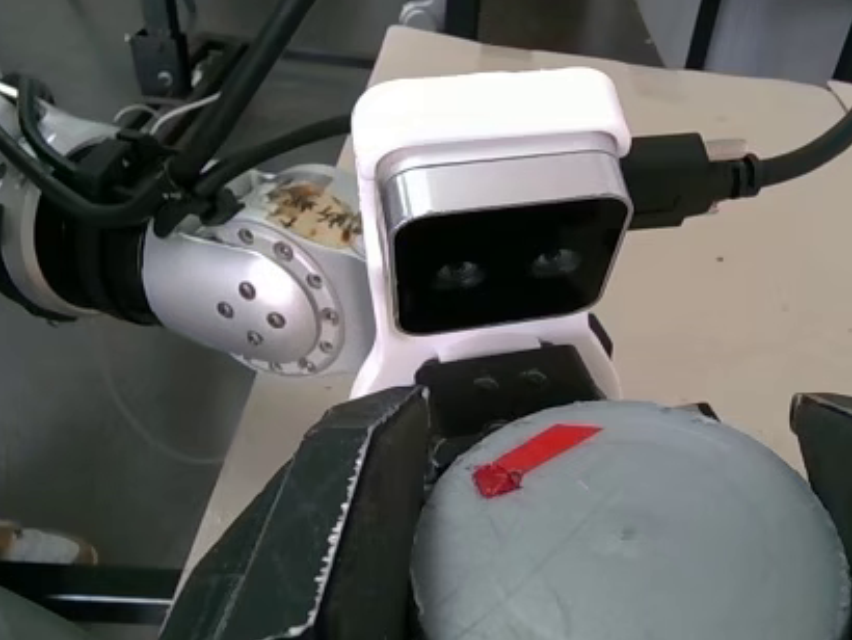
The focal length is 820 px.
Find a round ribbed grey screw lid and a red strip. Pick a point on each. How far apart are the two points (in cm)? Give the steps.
Round ribbed grey screw lid: pixel (636, 609), depth ~ 7.8 cm
Red strip: pixel (499, 478), depth ~ 9.2 cm
Offset in the image plane ~ 1.7 cm
Depth offset = 9.2 - 7.8 = 1.4 cm
Distance = sqrt(offset in the image plane**2 + depth offset**2) = sqrt(1.7**2 + 1.4**2) = 2.2 cm
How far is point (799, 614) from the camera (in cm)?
7.9
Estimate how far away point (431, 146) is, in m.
0.13
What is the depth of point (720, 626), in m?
0.08
